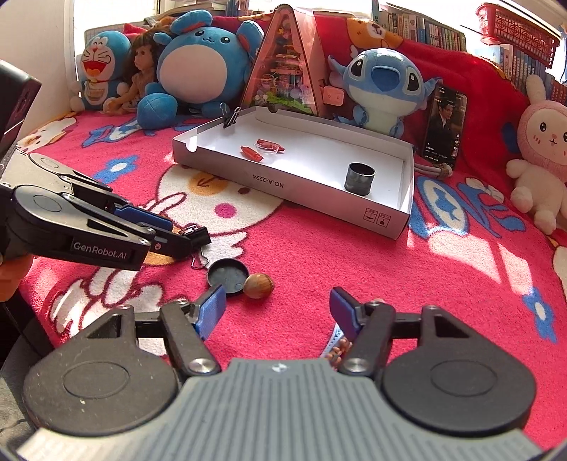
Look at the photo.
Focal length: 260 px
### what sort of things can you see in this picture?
there are plush toys, rows of books, a shallow white box, a few small round objects and a gripper on a patterned red cloth.

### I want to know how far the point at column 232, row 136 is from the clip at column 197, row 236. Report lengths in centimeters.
25.4

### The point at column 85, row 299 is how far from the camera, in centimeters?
16.6

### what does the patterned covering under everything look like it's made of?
it looks like soft fabric, maybe a fleece blanket.

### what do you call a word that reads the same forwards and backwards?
it's called a palindrome, like "level".

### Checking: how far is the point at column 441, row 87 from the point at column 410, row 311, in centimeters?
45.6

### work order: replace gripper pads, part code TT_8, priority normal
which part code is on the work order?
TT_8

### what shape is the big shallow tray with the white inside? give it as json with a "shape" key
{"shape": "rectangular"}

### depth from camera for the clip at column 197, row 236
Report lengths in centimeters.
21.8

